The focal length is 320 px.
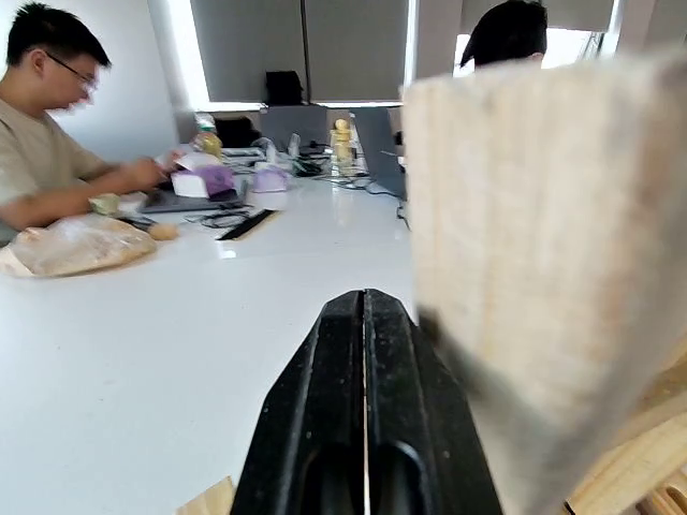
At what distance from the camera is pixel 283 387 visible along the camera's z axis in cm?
6.2

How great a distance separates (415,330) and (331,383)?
0.072ft

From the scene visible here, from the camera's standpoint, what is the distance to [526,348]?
0.067m

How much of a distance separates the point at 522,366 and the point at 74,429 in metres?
0.333

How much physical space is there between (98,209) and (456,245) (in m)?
0.928

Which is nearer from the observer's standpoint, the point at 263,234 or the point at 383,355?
the point at 383,355

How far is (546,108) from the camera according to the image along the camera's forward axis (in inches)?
2.04

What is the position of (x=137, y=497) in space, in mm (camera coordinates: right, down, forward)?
(-143, 144, 213)

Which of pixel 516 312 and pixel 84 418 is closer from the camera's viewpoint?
pixel 516 312

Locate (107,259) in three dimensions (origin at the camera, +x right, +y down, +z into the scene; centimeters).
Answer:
(-37.9, -3.0, 50.1)

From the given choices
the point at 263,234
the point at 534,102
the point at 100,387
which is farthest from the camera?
the point at 263,234

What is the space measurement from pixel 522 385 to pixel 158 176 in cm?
102.4

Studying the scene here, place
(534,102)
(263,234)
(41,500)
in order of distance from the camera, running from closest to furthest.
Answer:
(534,102) → (41,500) → (263,234)

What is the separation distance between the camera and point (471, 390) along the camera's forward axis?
82mm

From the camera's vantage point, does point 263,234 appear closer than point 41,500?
No

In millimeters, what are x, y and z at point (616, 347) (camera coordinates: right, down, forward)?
(49, 13, 61)

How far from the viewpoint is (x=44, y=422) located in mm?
261

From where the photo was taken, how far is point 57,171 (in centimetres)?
86.5

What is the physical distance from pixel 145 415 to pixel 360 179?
0.965m

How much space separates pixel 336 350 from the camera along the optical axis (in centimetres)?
6.8

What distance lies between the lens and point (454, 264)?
0.076 meters

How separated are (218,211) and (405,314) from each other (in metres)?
0.788

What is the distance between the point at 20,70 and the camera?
0.729 m
